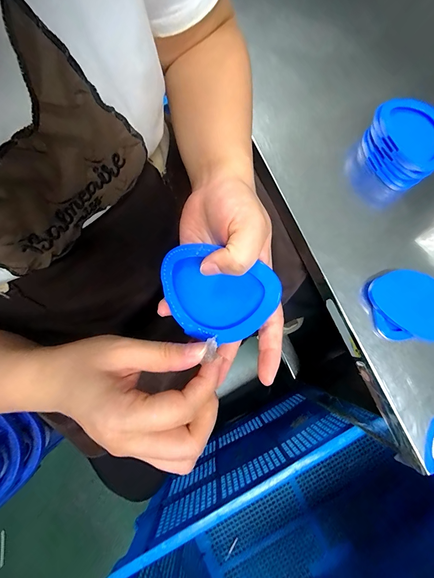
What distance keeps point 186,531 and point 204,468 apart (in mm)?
275

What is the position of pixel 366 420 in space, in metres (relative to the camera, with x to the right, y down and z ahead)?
(0.230, 0.203, 0.442)

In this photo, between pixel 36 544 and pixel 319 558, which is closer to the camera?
pixel 319 558

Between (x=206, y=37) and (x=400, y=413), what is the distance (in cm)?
43.8

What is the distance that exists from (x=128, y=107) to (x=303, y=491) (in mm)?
1132

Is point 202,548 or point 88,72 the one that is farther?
point 202,548

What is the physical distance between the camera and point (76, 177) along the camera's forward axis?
196 mm

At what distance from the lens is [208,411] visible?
0.18 metres

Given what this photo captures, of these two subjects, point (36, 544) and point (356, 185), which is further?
point (36, 544)

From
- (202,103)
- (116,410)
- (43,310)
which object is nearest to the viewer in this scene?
(116,410)

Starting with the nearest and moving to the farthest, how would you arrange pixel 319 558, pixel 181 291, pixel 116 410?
pixel 116 410 → pixel 181 291 → pixel 319 558

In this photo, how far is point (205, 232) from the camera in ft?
0.74

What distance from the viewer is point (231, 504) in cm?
52.1

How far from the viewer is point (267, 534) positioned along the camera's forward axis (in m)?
0.94

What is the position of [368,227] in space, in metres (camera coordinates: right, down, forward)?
(0.203, -0.083, 0.385)

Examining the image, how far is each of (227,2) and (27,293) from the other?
0.34 m

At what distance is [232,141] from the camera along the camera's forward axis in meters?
0.24

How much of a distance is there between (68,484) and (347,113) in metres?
1.74

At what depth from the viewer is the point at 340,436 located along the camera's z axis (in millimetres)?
543

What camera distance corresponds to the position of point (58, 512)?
4.388 feet

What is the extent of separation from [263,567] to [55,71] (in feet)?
4.20

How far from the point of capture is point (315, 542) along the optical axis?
957 millimetres

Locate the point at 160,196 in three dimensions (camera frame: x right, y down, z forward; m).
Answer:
(-0.065, -0.107, 0.332)
